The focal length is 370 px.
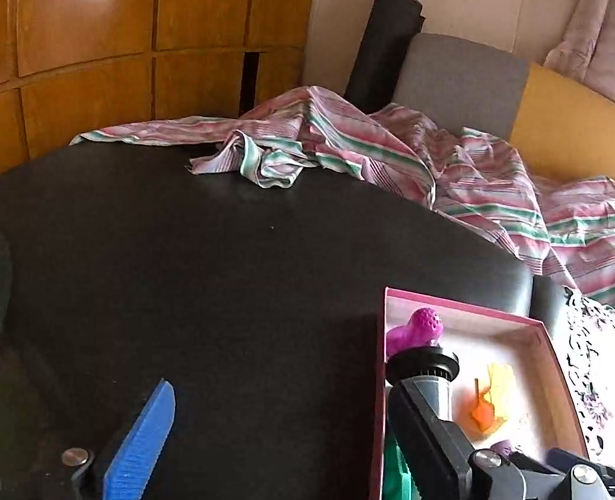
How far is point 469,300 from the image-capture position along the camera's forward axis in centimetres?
40.2

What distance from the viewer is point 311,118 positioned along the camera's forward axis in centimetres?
69.5

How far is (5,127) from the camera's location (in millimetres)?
546

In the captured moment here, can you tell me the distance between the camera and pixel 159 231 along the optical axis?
41.6 centimetres

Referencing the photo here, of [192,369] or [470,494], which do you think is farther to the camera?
[192,369]

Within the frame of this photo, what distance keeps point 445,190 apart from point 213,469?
67.1cm

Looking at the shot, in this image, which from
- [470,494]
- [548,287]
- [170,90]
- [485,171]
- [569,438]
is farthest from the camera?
[170,90]

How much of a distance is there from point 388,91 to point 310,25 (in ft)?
1.757

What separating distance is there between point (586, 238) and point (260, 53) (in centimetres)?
114.0

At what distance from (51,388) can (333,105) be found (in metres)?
0.728

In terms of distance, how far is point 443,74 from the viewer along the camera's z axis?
955 millimetres

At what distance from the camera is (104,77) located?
0.723 meters

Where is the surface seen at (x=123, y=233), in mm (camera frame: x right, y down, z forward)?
(-221, -23, 402)

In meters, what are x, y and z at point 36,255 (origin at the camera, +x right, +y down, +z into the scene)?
(-0.319, -0.001, 0.345)

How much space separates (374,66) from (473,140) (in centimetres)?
46.8

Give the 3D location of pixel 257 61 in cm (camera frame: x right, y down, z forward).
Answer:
(-16.3, -67.3, 116.2)

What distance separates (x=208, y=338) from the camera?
0.967 feet

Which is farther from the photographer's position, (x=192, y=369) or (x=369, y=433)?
(x=192, y=369)

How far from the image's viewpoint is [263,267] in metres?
0.388

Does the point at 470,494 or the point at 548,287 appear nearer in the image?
the point at 470,494

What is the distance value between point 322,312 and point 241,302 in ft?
0.254

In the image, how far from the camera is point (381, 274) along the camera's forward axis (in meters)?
0.410

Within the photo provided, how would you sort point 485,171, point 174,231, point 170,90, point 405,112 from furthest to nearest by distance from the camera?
point 405,112 > point 170,90 > point 485,171 > point 174,231
